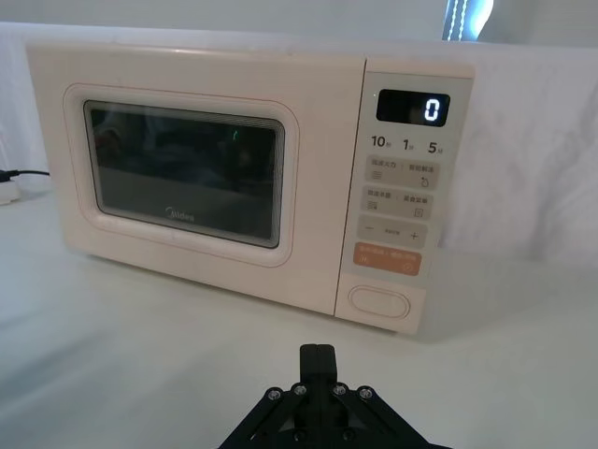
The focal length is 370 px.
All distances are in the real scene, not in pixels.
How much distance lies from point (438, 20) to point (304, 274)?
486 millimetres

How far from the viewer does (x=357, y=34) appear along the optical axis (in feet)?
2.04

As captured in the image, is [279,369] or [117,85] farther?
[117,85]

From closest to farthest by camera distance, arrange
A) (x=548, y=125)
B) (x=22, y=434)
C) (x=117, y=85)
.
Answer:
(x=22, y=434) < (x=117, y=85) < (x=548, y=125)

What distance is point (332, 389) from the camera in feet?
0.47

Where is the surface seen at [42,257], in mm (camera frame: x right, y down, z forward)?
(-320, 38, 457)

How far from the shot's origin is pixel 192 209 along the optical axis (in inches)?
15.29

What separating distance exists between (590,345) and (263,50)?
435mm

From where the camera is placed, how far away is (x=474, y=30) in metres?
0.58

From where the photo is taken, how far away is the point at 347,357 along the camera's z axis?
33.6cm

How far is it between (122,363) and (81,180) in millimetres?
220

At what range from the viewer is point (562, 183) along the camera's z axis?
0.57 metres

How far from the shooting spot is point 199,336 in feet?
1.14

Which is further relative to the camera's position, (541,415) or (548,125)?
(548,125)

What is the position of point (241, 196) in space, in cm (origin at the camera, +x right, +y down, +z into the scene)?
(-5.6, -3.0, 36.4)

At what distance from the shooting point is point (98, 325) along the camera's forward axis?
1.152 feet

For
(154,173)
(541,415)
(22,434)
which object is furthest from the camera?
(154,173)

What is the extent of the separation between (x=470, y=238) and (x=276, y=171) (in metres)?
0.45

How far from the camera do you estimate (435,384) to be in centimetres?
31.4

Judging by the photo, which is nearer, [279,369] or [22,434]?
[22,434]

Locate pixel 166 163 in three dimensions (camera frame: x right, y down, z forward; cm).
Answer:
(-13.4, -6.5, 37.5)

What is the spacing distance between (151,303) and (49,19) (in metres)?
0.74

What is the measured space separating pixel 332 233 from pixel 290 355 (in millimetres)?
117
